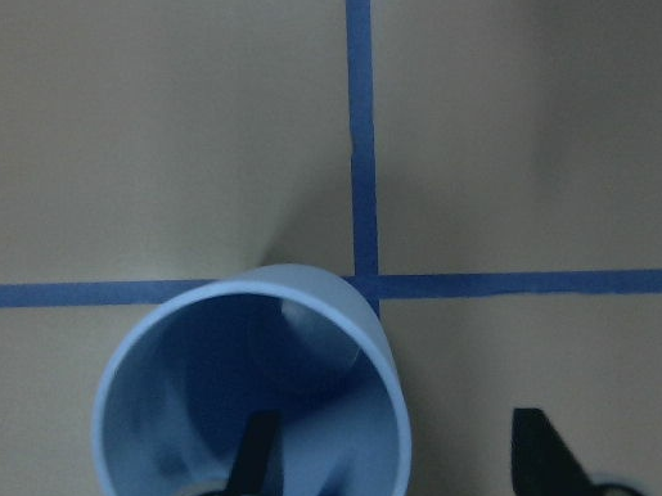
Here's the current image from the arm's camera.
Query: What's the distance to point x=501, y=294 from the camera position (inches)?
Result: 9.6 in
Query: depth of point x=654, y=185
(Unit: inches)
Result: 9.2 in
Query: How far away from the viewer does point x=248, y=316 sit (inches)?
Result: 9.9 in
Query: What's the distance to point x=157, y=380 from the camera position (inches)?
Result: 7.4 in
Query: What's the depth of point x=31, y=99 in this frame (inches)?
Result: 9.9 in
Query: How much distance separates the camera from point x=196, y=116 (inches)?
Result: 9.7 in
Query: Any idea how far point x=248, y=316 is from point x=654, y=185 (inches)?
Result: 6.8 in
